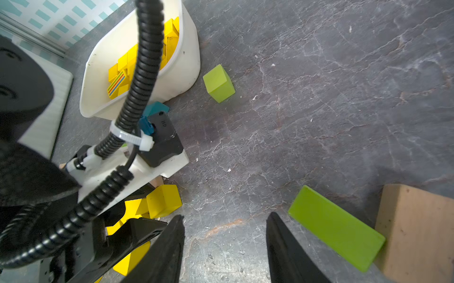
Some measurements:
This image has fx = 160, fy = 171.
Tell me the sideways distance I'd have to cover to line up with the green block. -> 0.8 cm left, approximately.
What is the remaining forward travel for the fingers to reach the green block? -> 15.3 cm along the approach axis.
